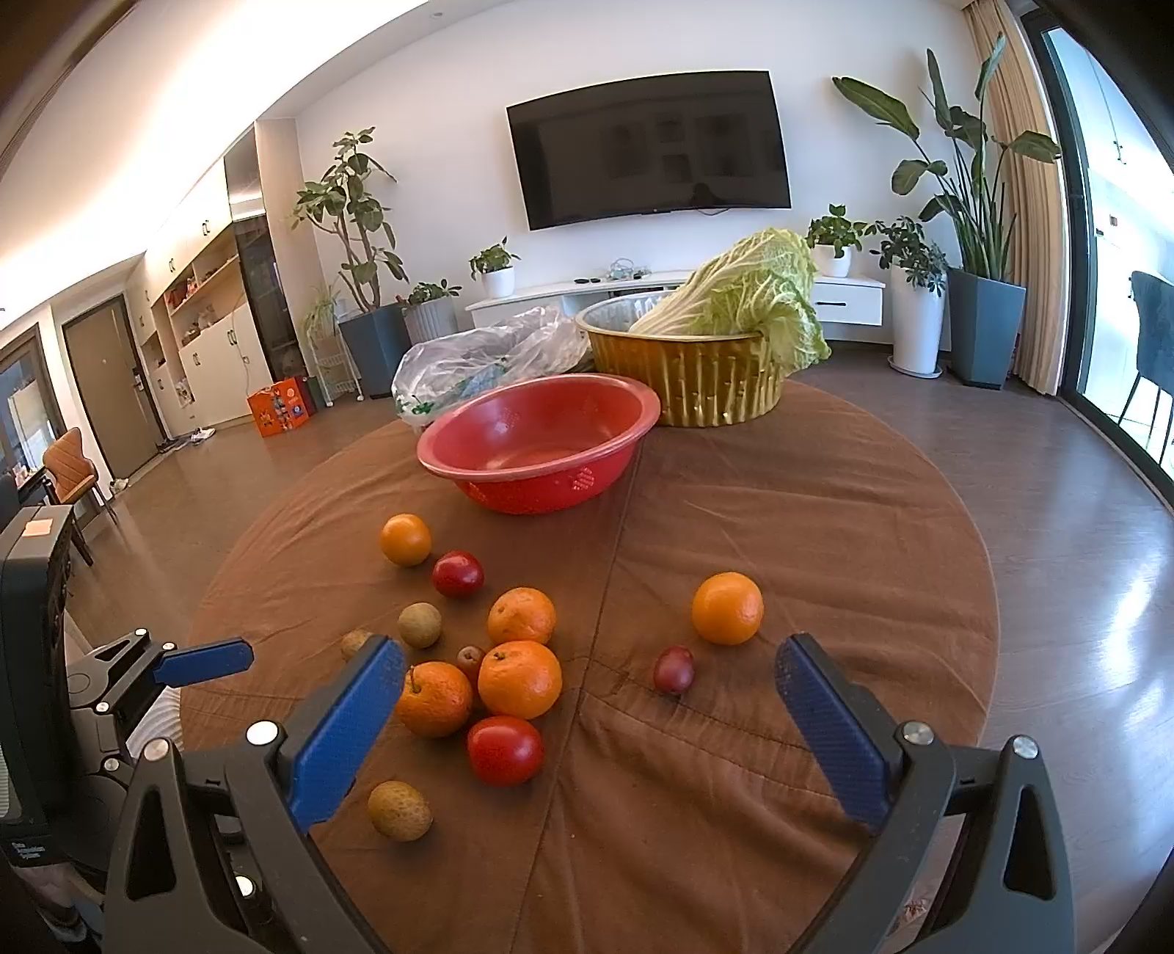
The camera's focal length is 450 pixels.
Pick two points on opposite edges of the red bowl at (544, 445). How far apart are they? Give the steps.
True size ≈ 16.1 cm
Opposite edges: (431, 471), (657, 418)
Size in pixels = sqrt((657 - 431)^2 + (471 - 418)^2) = 232 px
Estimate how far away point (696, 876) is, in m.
0.120
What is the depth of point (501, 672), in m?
0.183
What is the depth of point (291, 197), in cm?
197.2
